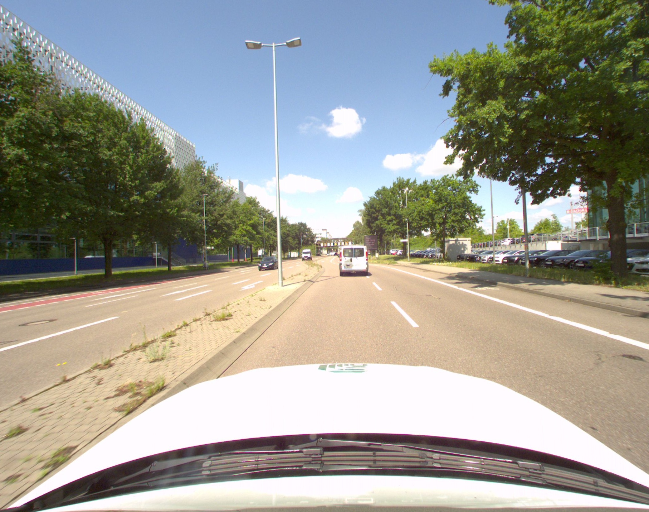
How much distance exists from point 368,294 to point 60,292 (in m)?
21.4

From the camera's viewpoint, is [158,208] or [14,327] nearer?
[14,327]

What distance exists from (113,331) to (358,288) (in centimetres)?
848

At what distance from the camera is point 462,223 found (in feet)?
92.2

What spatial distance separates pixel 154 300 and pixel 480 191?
27.4 m

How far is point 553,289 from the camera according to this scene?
10241mm

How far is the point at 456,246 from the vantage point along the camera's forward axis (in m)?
34.6

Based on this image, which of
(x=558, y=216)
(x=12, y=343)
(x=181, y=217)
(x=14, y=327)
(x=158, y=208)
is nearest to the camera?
(x=12, y=343)

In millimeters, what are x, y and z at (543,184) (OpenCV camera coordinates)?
(10821, -3487, 14272)

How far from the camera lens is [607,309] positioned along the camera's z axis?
292 inches

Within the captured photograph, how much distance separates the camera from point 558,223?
55410mm

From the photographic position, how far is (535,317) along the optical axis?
6.79 meters

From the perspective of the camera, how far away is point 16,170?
1793 centimetres

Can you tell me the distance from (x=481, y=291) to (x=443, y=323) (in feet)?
19.3

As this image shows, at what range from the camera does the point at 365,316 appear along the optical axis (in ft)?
23.4

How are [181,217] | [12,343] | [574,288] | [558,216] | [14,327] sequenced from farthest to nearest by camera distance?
[558,216]
[181,217]
[574,288]
[14,327]
[12,343]

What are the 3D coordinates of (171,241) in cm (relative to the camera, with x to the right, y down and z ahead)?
(-1834, -175, 3753)

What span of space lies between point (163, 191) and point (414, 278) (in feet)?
83.6

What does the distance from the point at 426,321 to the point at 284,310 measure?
3624 millimetres

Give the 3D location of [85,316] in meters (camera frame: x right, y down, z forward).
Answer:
(-7.44, 1.85, 9.92)

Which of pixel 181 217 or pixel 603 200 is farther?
pixel 181 217

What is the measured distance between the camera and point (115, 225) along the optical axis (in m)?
30.4

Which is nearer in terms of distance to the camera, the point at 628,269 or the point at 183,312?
the point at 183,312
